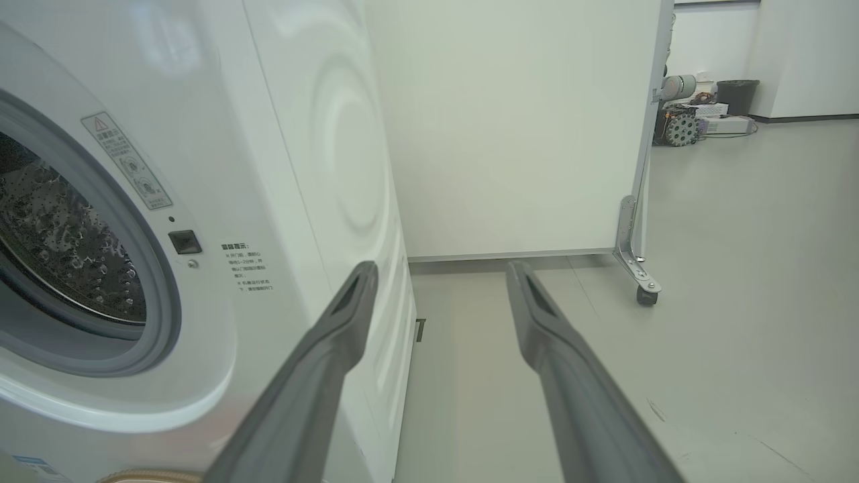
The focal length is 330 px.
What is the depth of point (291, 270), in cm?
26.6
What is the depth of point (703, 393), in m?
0.585
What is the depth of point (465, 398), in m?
0.651
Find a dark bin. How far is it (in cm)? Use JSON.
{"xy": [737, 97], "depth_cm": 231.8}
